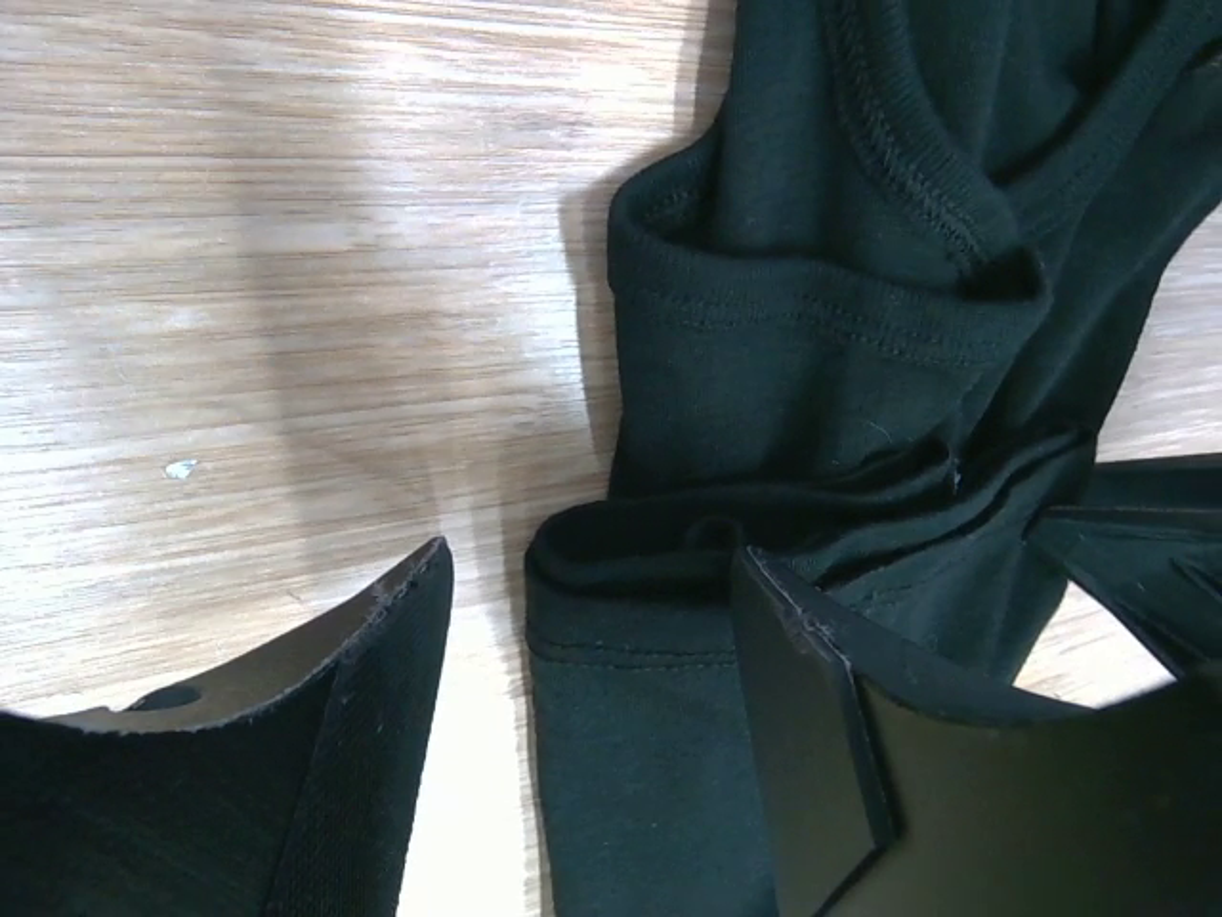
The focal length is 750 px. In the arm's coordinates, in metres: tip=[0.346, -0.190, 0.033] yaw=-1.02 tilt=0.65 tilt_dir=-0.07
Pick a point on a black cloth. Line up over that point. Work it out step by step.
Black cloth: at (884, 285)
Spot straight below the gripper: (568, 524)
Offset right in the picture: about 0.059 m
Offset up in the picture: about 0.050 m
Picture right, in the arm's axes = (cos(yaw), sin(yaw)) = (cos(-1.02), sin(-1.02)) = (0.523, -0.852)
Picture up, in the arm's axes = (-sin(yaw), cos(yaw)) = (0.852, 0.523)
Move = offset right * picture right + offset up * picture up = 0.059 * (0.523, -0.852) + 0.050 * (0.852, 0.523) = (0.073, -0.024) m
Goal = tip + move = (0.346, -0.190) + (0.073, -0.024) = (0.419, -0.214) m
Length of the move = sqrt(0.073^2 + (-0.024)^2) = 0.077 m
Already lined up (within 0.02 m)? 0.077 >= 0.02, so no
